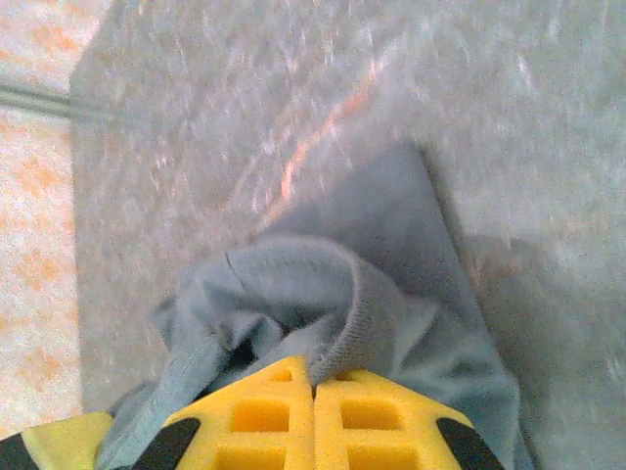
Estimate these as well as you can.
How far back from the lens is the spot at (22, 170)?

About 56.6 cm.

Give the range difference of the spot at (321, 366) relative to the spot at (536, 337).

About -4.8 cm.

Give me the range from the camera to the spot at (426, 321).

About 12.5 cm.

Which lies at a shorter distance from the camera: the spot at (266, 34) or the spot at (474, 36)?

The spot at (474, 36).

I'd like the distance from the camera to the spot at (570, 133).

About 12.2 cm.

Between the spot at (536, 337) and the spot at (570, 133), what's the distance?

About 6.8 cm.

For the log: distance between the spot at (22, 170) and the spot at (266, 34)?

About 53.0 cm.

